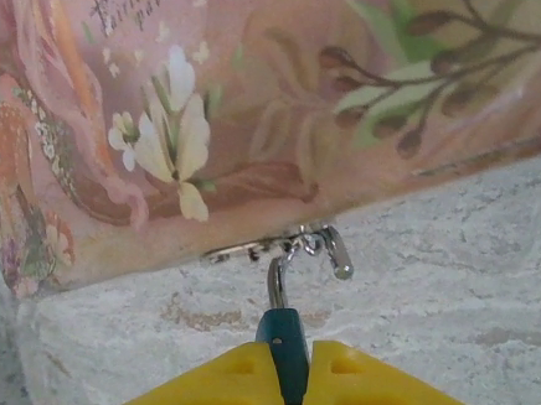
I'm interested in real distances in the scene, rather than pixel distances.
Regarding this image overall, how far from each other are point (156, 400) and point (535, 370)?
0.395 ft

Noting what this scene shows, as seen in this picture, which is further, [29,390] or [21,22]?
[29,390]

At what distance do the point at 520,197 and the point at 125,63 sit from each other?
0.11 metres

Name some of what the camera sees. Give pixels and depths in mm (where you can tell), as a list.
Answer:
- small metal clasp (310, 248)
- flat pink illustrated box (254, 52)
- tiny blue padlock (284, 332): 92 mm

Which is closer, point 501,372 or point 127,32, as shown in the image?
point 127,32

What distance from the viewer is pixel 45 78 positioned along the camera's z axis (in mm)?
123

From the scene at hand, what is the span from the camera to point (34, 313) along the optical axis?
0.43m

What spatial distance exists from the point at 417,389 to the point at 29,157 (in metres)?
0.12

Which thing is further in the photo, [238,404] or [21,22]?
[21,22]

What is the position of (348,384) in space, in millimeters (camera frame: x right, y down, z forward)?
(12, 27, 74)

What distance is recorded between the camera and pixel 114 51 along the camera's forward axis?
0.331ft

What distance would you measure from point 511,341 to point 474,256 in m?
0.03

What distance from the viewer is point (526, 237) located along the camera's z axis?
13.5cm

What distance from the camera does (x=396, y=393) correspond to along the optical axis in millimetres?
71

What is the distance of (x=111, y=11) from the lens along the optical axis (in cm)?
9.9

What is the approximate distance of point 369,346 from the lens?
18.3 cm

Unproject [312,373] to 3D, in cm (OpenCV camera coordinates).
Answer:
(0.7, 2.7, 7.7)

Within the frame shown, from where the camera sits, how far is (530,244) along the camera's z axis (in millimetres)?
135
